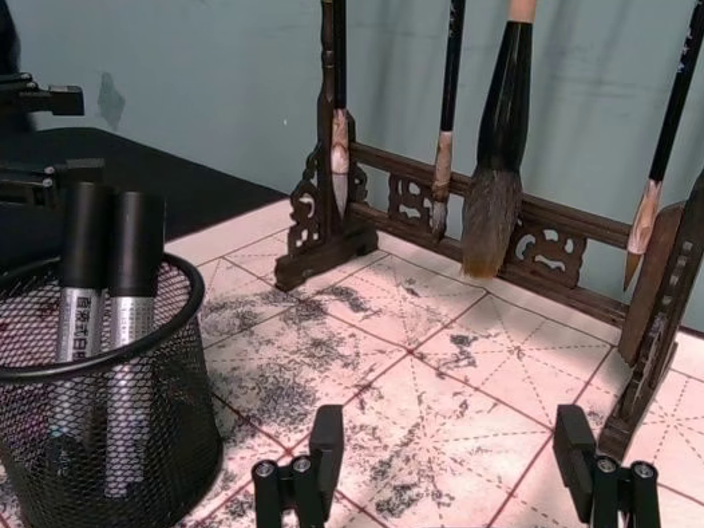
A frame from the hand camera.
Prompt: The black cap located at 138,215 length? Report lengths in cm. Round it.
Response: 4 cm

